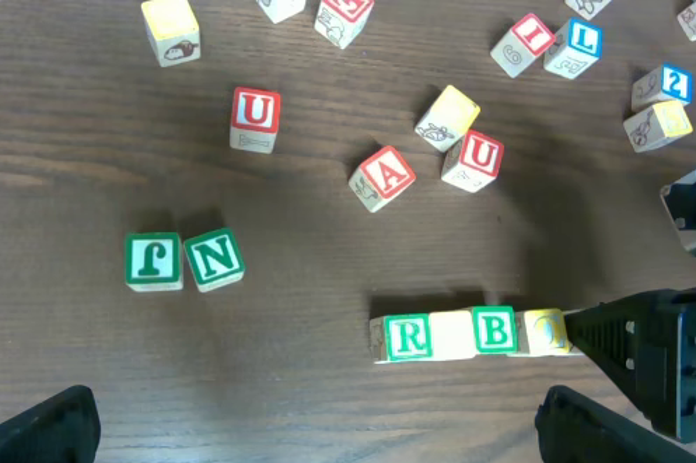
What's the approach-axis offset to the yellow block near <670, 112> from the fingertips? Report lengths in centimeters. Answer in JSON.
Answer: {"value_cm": 31.0}
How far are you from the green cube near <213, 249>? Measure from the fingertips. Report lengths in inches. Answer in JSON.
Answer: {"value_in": 7.3}
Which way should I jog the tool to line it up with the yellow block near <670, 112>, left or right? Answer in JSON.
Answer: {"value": "right"}
